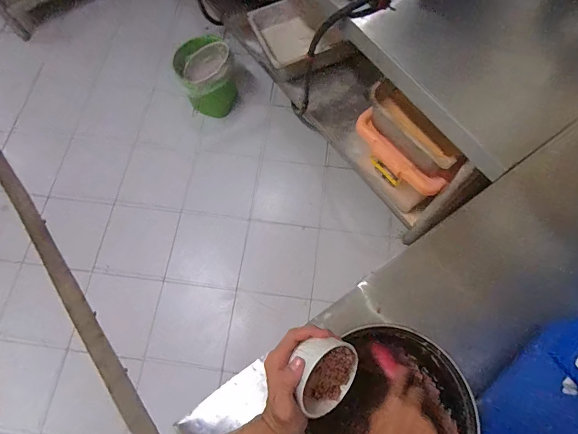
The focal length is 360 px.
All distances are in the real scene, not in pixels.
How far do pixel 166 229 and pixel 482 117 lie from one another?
1.243 meters

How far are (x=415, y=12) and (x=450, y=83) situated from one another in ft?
0.752

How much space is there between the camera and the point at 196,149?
1.800m

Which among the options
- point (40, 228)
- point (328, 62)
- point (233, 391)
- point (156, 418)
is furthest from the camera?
point (40, 228)

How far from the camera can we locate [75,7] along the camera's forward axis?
181.5 centimetres

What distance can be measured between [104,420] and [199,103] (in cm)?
135.3

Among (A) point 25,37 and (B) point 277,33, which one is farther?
(A) point 25,37

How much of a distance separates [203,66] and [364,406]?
147.8cm

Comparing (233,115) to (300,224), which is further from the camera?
(233,115)

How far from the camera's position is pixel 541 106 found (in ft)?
3.253

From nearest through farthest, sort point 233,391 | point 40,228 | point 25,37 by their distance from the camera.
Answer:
point 233,391 < point 40,228 < point 25,37

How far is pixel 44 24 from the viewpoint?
174.1 cm

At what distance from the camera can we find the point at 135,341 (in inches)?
55.98

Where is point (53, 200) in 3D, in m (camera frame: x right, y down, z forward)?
(-1.097, -0.075, 1.673)

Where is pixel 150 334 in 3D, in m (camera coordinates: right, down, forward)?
(-0.548, 0.466, 1.420)

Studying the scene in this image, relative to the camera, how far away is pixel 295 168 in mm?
1670

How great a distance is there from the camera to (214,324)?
1.432m

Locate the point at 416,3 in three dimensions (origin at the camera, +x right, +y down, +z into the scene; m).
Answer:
(0.332, -0.557, 0.935)

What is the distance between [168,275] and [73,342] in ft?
1.475

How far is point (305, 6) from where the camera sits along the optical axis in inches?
66.29

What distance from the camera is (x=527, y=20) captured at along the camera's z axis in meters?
0.936

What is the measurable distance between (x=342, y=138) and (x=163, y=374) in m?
1.256
